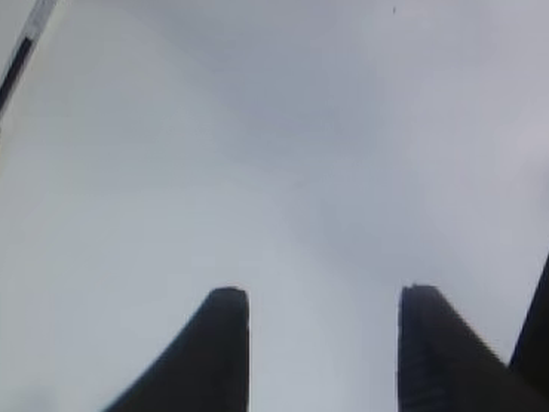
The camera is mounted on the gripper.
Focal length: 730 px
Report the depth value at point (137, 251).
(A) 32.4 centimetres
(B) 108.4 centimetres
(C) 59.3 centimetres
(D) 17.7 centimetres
(A) 32.4 centimetres
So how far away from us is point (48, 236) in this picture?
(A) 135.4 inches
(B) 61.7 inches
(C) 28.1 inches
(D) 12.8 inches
(D) 12.8 inches
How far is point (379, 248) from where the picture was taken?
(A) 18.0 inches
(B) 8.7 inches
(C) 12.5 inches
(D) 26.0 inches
(C) 12.5 inches
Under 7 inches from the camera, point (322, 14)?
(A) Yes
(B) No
(B) No
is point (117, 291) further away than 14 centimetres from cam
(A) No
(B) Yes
(B) Yes
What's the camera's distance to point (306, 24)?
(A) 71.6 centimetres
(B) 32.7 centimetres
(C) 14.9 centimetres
(B) 32.7 centimetres
